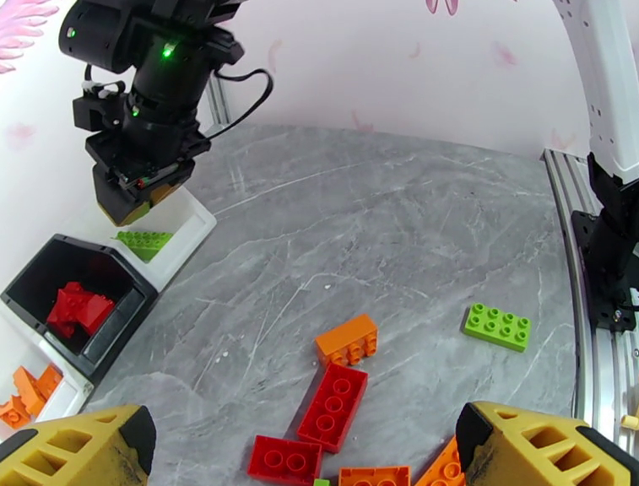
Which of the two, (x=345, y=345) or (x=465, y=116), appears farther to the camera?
(x=465, y=116)

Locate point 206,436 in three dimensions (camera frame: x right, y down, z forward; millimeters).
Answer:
(-90, 156, 242)

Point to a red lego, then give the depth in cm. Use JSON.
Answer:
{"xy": [333, 407], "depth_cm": 24.4}

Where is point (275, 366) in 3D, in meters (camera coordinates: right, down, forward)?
(-0.038, 0.106, 0.290)

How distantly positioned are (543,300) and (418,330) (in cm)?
14.4

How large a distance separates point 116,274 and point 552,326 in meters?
0.450

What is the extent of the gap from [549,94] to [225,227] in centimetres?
60.4

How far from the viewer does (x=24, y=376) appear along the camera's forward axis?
0.796 ft

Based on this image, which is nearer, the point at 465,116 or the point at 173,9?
the point at 173,9

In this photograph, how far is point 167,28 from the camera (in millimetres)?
175

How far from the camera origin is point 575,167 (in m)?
0.492

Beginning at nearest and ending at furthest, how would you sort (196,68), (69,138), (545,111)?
(196,68)
(69,138)
(545,111)

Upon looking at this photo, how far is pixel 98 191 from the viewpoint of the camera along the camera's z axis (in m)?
0.264

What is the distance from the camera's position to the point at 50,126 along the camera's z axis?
42.1cm

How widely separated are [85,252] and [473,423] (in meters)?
0.392

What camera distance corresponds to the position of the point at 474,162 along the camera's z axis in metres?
0.517

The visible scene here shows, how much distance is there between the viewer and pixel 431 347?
0.287 m

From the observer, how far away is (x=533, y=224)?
391 millimetres
